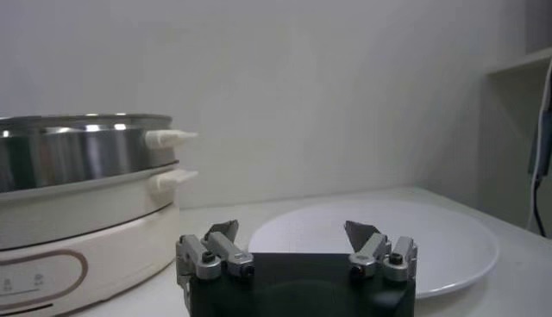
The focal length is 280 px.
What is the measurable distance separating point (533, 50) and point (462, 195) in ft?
1.334

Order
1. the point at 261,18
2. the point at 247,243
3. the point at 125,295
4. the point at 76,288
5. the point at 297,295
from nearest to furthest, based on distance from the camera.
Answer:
the point at 297,295, the point at 76,288, the point at 125,295, the point at 247,243, the point at 261,18

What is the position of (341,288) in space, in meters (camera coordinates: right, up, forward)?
(0.030, -0.061, 0.134)

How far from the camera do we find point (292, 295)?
5.07 inches

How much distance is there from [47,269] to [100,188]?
0.098m

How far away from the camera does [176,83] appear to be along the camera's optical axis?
0.715 meters

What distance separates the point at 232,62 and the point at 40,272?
1.857ft

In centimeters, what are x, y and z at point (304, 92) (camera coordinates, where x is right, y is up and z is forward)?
(6.5, 17.1, 72.0)

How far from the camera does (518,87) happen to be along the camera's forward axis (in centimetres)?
72.1

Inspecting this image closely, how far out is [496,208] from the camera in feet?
2.505

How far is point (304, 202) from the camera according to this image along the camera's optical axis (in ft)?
2.310

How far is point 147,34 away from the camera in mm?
702

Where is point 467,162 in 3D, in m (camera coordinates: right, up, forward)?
(0.502, -0.007, 0.746)

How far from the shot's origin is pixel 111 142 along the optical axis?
0.338 metres

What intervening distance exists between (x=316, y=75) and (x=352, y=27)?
0.484ft

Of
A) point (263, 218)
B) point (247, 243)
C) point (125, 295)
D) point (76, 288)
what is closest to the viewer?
point (76, 288)

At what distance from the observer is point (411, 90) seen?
721 millimetres

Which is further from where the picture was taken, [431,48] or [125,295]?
[431,48]

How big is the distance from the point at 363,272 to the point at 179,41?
2.377ft

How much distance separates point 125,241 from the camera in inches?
13.80

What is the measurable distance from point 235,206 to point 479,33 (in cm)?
75.9

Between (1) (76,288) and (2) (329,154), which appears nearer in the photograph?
(1) (76,288)

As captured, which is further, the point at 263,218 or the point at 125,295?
the point at 263,218
